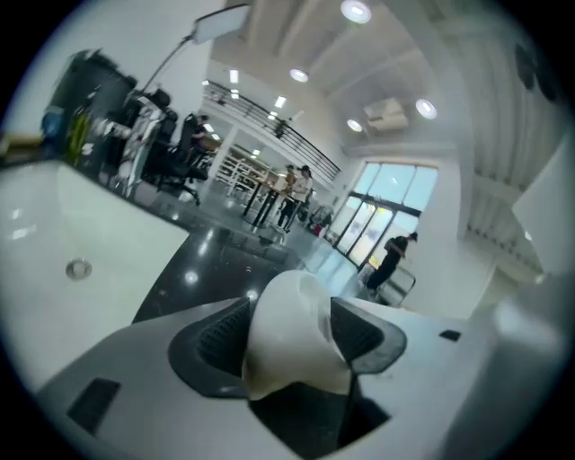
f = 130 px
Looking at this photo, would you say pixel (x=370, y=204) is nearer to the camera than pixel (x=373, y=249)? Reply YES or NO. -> NO
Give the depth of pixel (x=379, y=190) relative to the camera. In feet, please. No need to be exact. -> around 16 ft
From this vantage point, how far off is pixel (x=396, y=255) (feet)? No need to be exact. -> around 9 ft
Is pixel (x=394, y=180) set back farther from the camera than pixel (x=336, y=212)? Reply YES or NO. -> NO
